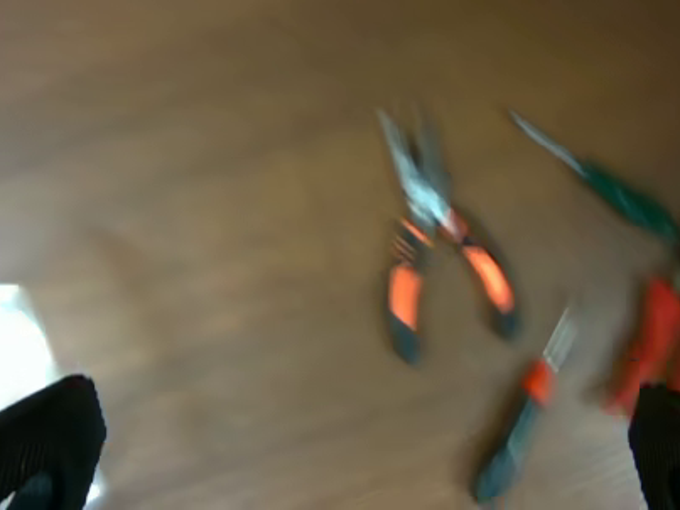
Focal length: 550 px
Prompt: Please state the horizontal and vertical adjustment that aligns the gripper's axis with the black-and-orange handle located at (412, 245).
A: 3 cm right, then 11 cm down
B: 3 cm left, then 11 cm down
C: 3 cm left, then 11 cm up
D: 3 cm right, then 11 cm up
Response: A

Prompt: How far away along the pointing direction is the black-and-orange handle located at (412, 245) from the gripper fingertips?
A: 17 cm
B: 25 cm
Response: B

